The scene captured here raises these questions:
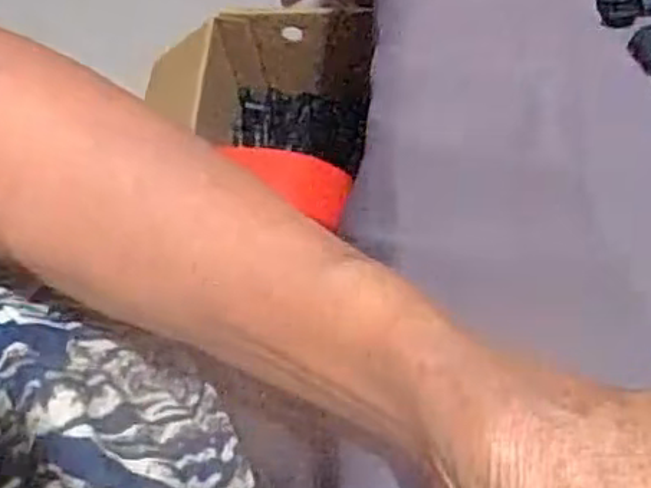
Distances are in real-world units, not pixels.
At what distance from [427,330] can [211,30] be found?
2.249 ft

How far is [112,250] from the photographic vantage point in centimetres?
28.9

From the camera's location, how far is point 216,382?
35.9 cm

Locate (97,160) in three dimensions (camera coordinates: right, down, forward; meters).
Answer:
(-0.075, -0.028, 0.286)

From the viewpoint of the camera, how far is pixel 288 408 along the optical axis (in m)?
0.355

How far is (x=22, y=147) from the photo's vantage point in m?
0.290

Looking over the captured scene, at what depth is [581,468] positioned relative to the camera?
20.3 cm

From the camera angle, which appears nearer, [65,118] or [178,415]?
[65,118]

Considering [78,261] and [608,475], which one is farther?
[78,261]

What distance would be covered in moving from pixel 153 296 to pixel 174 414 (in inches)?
2.84

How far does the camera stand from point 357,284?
245 mm

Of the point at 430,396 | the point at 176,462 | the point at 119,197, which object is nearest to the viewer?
the point at 430,396

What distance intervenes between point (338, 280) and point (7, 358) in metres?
0.131

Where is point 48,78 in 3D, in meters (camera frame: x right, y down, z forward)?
(-0.097, -0.058, 0.303)

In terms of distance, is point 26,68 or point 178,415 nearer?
point 26,68

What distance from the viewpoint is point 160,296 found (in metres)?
0.288

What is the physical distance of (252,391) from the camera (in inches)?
14.07

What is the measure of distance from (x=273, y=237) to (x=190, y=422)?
11.5 cm

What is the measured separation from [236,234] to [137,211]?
0.121 ft

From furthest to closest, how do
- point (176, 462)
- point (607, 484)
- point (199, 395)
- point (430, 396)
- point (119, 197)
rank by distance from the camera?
point (199, 395), point (176, 462), point (119, 197), point (430, 396), point (607, 484)

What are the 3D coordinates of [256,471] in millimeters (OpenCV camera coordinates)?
(-27, 90, 344)

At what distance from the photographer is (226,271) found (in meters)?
0.269

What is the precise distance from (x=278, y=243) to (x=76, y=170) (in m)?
0.077
